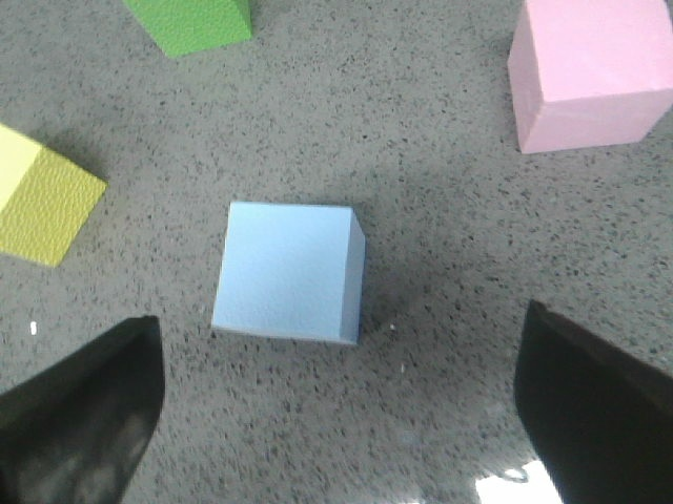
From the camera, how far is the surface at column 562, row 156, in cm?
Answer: 29.0 centimetres.
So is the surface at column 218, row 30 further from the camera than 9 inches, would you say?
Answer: Yes.
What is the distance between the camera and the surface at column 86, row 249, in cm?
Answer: 32.4 centimetres.
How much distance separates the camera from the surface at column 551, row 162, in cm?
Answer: 29.0 centimetres.
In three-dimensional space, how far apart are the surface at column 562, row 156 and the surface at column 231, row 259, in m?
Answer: 0.189 metres.
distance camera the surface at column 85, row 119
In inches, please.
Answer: 13.8 inches.
